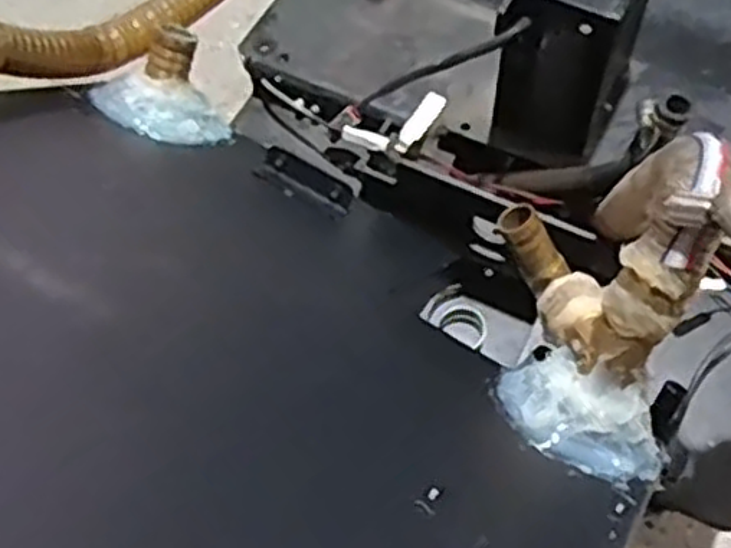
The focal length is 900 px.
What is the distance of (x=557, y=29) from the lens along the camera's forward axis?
0.506 metres

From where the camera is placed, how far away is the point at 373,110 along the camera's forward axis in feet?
1.967

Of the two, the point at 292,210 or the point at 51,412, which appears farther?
the point at 292,210

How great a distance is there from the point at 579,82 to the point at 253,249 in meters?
0.221

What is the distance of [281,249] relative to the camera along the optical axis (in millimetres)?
464

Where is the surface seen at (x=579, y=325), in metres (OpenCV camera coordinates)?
(0.096, 0.023, 0.400)

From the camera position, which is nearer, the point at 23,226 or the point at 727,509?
the point at 23,226

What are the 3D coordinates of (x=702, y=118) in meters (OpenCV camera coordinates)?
(0.222, -0.102, 0.587)

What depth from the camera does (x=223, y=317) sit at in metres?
0.387

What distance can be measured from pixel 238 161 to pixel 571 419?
10.07 inches

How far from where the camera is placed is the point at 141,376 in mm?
329

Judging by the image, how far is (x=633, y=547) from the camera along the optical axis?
0.610 meters

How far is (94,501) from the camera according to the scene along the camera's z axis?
10.79 inches

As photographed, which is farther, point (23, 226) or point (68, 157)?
point (68, 157)

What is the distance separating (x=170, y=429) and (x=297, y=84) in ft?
1.159

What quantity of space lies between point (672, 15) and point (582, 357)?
33.9 cm

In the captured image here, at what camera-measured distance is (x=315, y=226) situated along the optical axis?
499 millimetres

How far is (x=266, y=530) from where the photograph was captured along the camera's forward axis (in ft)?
0.925

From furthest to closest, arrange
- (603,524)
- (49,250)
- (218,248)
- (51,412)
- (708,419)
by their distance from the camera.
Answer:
(708,419), (218,248), (49,250), (603,524), (51,412)

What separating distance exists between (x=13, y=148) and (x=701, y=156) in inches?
12.75

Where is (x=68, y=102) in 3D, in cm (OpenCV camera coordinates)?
(-16.8, -9.7, 52.9)

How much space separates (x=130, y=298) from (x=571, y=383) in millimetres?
190

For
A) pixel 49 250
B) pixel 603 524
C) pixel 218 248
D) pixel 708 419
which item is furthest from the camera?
pixel 708 419
